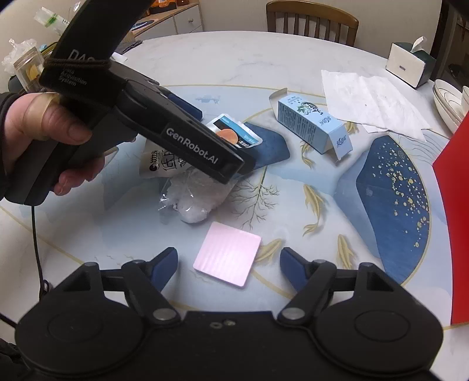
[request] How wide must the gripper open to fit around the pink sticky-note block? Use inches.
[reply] The pink sticky-note block is approximately 1.7 inches in width.
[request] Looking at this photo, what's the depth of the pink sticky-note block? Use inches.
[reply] The camera sees the pink sticky-note block at a depth of 6.5 inches.
